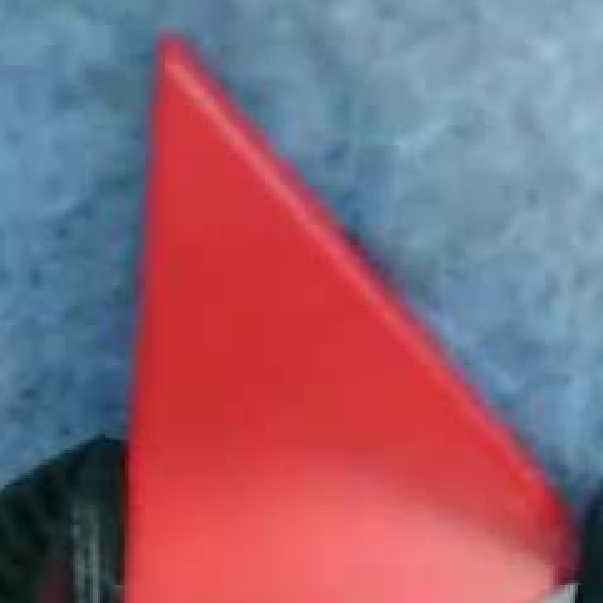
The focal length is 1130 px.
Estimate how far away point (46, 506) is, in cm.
10.7
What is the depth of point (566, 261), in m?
0.109
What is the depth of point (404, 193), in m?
0.107
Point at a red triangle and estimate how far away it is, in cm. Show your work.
Pixel: (339, 526)
Edges: (131, 448), (543, 480)
Size in the image = sqrt((543 - 131)^2 + (480 - 448)^2) = 413 px
Real size: about 4.0 cm
Depth = focal length * real size / size in the image = 1130 * 4.0 / 413 = 10.9 cm
